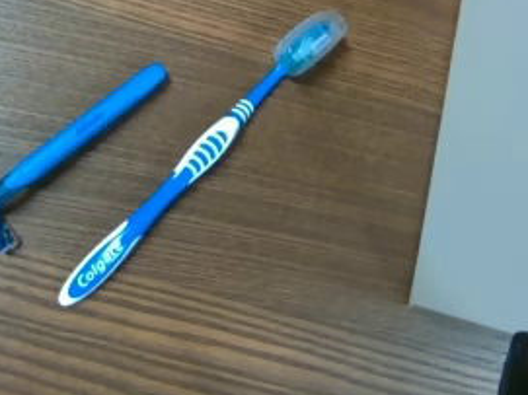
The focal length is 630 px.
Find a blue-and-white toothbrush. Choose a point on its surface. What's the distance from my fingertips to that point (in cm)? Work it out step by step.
Where the fingertips would meet: pixel (195, 363), depth ≈ 9.5 cm
Blue-and-white toothbrush: pixel (314, 37), depth ≈ 30.3 cm
Ahead = object depth - fingertip depth = 30.3 - 9.5 = 20.8 cm
Right of the fingertips ≈ 5.5 cm
Down from the fingertips ≈ -8.3 cm
Straight-line distance = √(ahead² + right² + down²) = √(20.8² + 5.5² + (-8.3)²) = 23.1 cm
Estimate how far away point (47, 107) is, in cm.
29.9
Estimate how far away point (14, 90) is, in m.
0.298
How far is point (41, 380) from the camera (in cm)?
28.5
